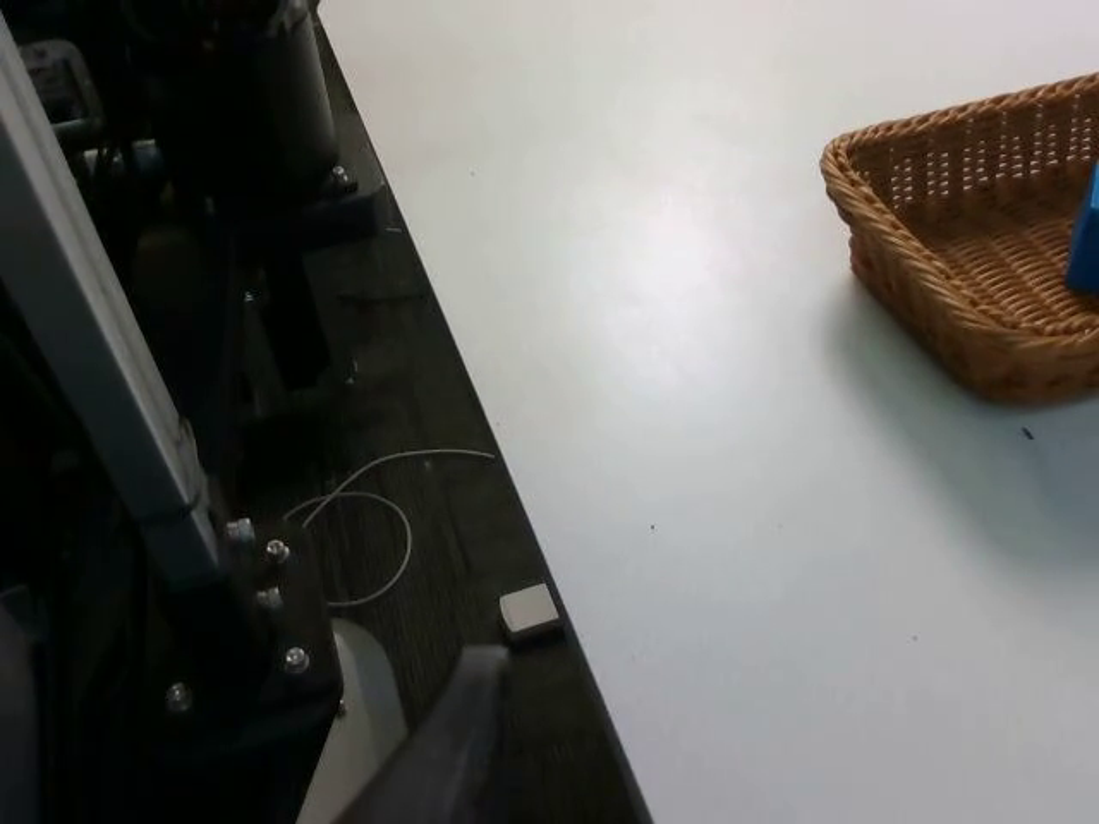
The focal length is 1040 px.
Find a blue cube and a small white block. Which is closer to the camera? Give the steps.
Blue cube: pixel (1086, 230), depth ≈ 55.5 cm
Small white block: pixel (531, 610), depth ≈ 132.5 cm
Depths: 55.5 < 132.5
Closer to the camera: blue cube
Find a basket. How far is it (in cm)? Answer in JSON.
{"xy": [929, 224], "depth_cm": 62.8}
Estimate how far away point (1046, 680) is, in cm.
43.3
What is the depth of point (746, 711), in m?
0.428
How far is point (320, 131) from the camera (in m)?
0.561
